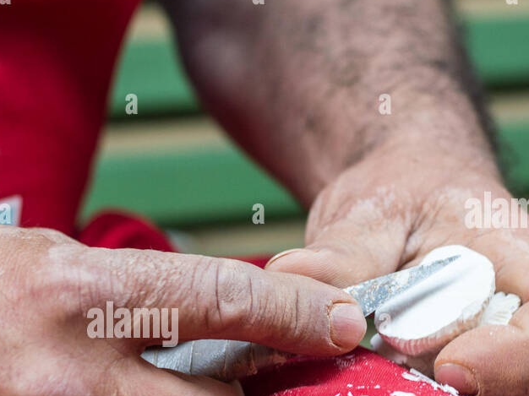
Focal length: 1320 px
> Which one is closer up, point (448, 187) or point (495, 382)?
Looks like point (495, 382).
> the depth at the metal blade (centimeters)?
Its depth is about 44.5 centimeters.
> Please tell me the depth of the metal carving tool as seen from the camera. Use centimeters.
Estimated at 42.5 centimeters.
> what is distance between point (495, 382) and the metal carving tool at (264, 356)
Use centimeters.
Estimated: 7.6 centimeters.
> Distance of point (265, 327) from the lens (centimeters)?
Approximately 40.5 centimeters.
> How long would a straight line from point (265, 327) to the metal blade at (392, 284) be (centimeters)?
Around 6.3 centimeters, point to point.
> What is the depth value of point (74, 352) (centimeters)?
Around 39.8 centimeters.
